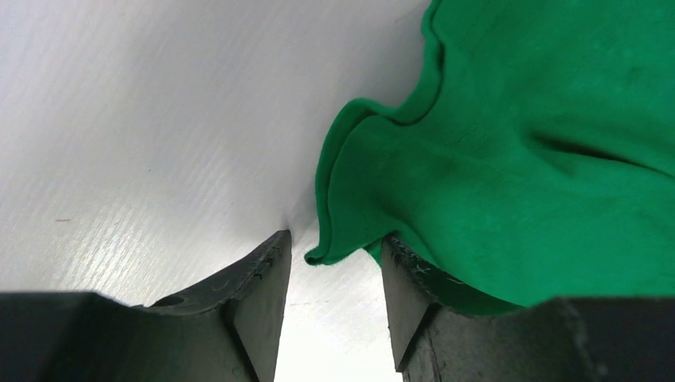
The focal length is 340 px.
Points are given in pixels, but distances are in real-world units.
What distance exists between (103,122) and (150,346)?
0.113 m

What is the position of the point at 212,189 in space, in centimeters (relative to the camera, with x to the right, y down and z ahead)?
(-5.2, -0.1, 14.3)

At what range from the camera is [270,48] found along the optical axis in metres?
0.124

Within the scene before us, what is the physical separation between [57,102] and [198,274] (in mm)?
87

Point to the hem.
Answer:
[334, 239]

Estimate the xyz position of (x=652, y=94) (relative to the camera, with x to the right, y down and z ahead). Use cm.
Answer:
(11.7, -3.6, 12.8)

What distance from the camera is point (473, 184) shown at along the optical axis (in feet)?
0.469

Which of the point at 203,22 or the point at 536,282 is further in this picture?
the point at 536,282

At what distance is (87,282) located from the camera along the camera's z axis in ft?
0.517

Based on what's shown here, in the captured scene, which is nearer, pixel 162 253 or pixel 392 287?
pixel 392 287

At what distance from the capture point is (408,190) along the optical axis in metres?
0.144

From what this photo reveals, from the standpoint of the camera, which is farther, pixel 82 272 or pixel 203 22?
pixel 82 272

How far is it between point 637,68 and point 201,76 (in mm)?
158

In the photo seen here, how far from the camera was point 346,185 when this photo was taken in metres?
0.141

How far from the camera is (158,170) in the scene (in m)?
0.138

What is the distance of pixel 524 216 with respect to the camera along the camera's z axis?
0.148 meters

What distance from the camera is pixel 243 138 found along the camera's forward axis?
0.135m

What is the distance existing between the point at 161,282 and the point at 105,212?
4.0 cm
